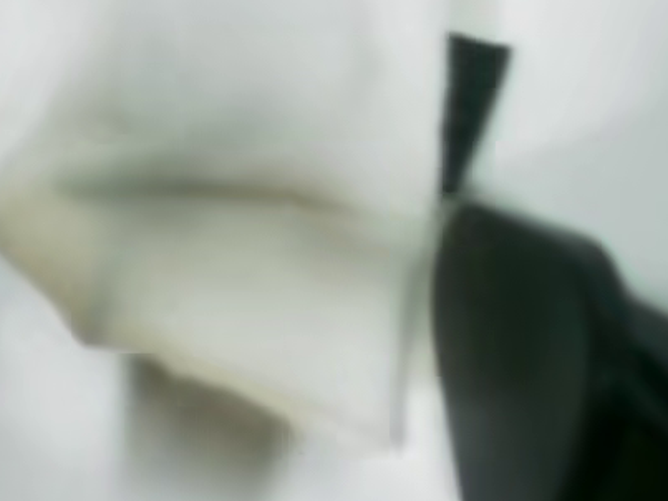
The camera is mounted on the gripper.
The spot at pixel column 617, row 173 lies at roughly 12.1 centimetres from the camera.
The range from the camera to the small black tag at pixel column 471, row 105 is 12.9 centimetres.
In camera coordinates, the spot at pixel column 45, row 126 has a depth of 15.6 centimetres.
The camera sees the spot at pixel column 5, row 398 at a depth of 15.7 centimetres.
